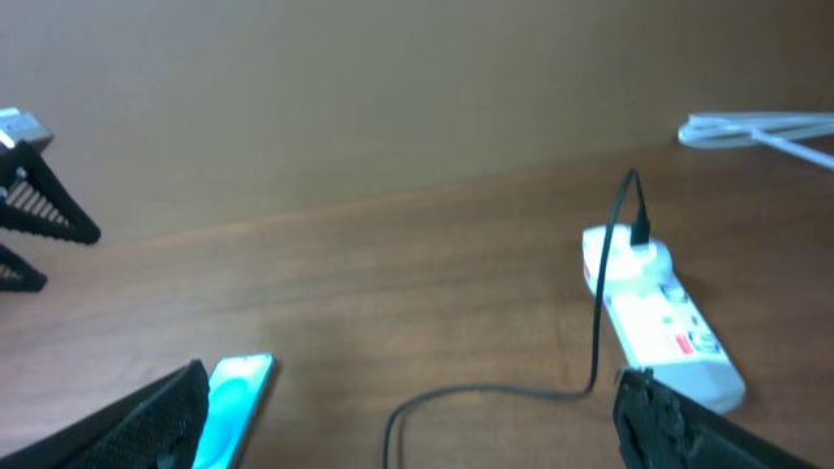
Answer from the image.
what's the forward distance to the phone from the fingertips along the gripper's pointing direction
Approximately 0.255 m
Is the phone to the gripper's left or to its right?
Left
